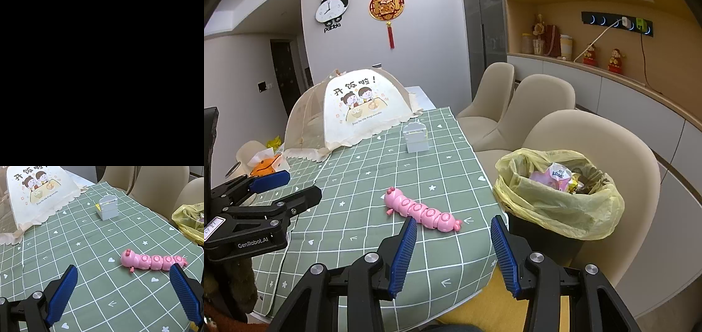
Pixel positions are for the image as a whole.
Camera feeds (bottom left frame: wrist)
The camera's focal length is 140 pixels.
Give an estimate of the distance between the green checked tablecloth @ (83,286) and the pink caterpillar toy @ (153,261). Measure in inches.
6.0 in
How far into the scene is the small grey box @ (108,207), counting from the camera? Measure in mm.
409 mm
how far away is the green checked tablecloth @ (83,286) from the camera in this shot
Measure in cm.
28.6 cm
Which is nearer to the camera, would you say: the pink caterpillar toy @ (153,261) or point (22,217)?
the pink caterpillar toy @ (153,261)
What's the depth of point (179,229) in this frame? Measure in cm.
36.8 cm
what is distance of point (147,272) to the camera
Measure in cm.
28.4 cm
